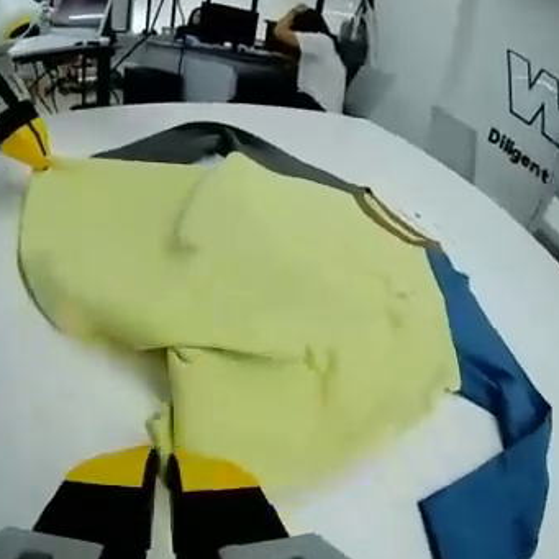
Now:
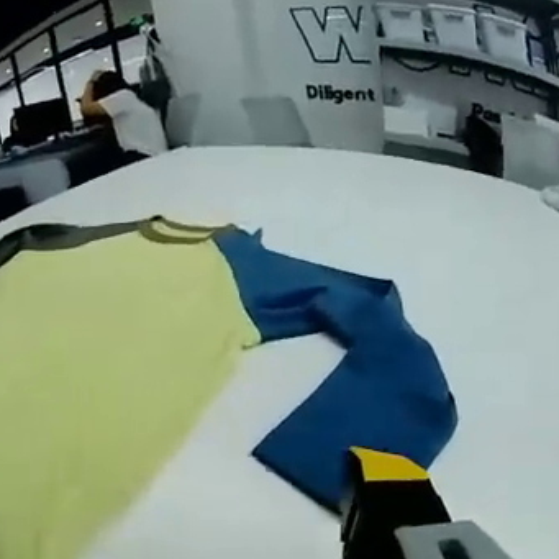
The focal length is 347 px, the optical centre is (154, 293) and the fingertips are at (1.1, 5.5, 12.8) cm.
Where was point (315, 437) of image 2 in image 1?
[459, 516]
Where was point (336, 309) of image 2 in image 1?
[514, 405]
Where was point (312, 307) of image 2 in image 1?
[500, 389]
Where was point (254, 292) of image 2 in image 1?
[461, 337]
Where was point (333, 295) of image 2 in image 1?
[513, 389]
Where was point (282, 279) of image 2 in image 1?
[482, 340]
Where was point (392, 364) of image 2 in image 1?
[522, 486]
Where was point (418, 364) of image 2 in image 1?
[535, 500]
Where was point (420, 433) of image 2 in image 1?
[507, 557]
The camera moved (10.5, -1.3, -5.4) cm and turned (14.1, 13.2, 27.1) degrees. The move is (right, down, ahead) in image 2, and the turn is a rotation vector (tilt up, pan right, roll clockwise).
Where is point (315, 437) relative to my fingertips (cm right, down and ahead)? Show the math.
In image 1: (459, 516)
Lens distortion: too large to triangulate
Estimated depth ≈ 17.0 cm
Right of the camera ≈ 9.2 cm
Down from the camera ≈ 8.2 cm
From the fingertips = (right, down, depth) - fingertips = (9.2, 8.2, 17.0) - (1.1, 5.5, 12.8) = (8.1, 2.7, 4.2) cm
If I closed now, would that point be between the fingertips? no
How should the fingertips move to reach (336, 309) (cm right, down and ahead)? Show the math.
In image 1: (514, 405)
Lens distortion: too large to triangulate
Estimated depth ≈ 24.5 cm
Right of the camera ≈ 14.3 cm
Down from the camera ≈ 1.2 cm
From the fingertips = (right, down, depth) - fingertips = (14.3, 1.2, 24.5) - (1.1, 5.5, 12.8) = (13.2, -4.3, 11.7) cm
If I closed now, would that point be between the fingertips? no
